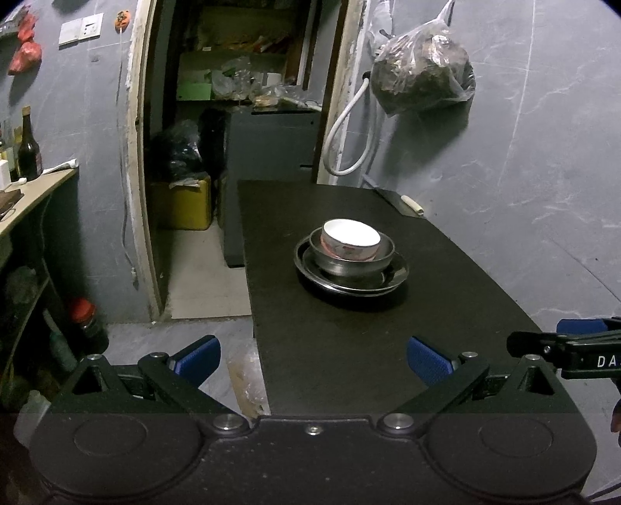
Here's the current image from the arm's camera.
Q: Check which of the spot at x=278, y=81 and the spot at x=431, y=216 is farther from the camera. Reply in plain English.
A: Of the two, the spot at x=278, y=81 and the spot at x=431, y=216, the farther is the spot at x=278, y=81.
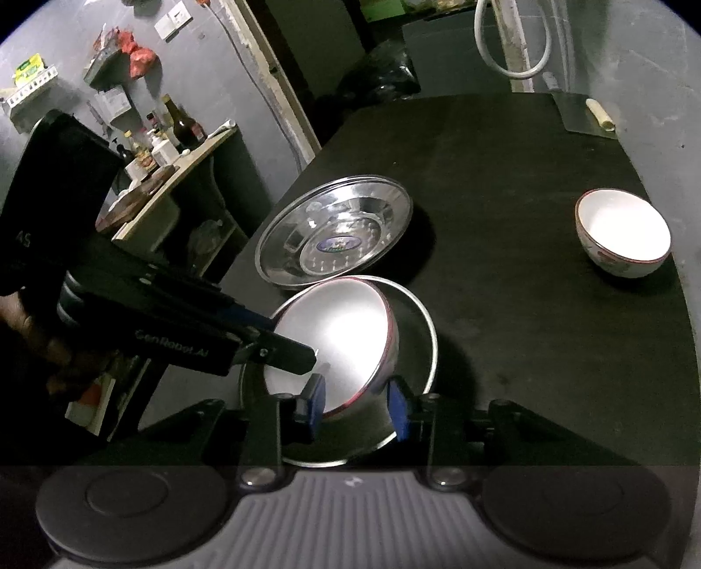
Q: Check which of the spot at x=452, y=360 and the spot at x=427, y=40 is farther from the camera. Reply in plain English.
A: Of the two, the spot at x=452, y=360 and the spot at x=427, y=40, the farther is the spot at x=427, y=40.
